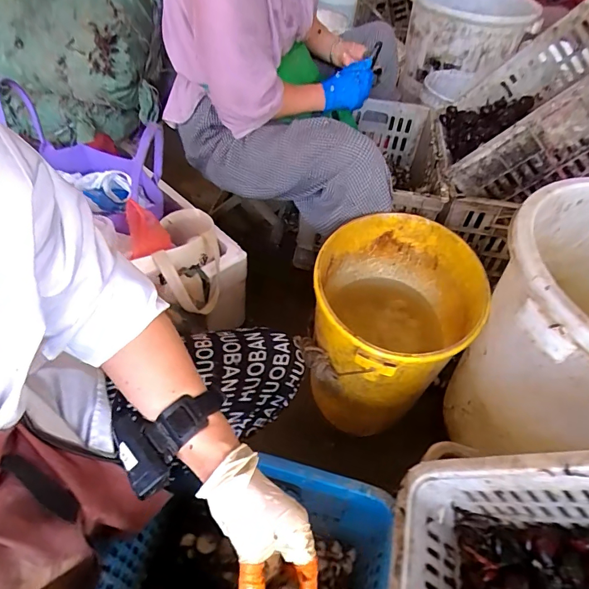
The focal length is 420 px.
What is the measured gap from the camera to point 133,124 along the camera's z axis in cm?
160.3

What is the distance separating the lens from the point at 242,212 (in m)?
1.346

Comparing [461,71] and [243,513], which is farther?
[461,71]

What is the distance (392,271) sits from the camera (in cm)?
92.3

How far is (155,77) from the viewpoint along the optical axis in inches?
62.91

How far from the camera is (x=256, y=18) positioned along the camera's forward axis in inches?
33.06

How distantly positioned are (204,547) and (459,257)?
26.48 inches

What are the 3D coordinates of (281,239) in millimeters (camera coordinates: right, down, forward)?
(-39, -166, 1256)

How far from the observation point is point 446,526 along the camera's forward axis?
0.497m

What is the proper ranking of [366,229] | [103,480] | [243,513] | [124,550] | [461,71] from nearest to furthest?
1. [243,513]
2. [103,480]
3. [124,550]
4. [366,229]
5. [461,71]

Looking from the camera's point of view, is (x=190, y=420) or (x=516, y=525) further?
(x=516, y=525)

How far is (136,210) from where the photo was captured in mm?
769

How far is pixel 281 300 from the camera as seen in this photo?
4.122 feet

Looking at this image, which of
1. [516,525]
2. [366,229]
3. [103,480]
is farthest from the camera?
[366,229]

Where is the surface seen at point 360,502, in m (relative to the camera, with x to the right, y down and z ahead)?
(0.083, 0.262, 0.526)

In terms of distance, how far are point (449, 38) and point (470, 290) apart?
844mm

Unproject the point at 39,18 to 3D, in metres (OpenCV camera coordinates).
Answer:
(-0.879, -0.950, 1.440)

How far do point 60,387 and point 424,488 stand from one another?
1.427ft

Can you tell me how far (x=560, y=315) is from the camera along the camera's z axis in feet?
1.554

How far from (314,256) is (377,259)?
265 mm

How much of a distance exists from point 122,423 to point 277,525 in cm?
16.4

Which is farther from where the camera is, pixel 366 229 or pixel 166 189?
pixel 166 189

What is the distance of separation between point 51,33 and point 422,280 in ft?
4.931
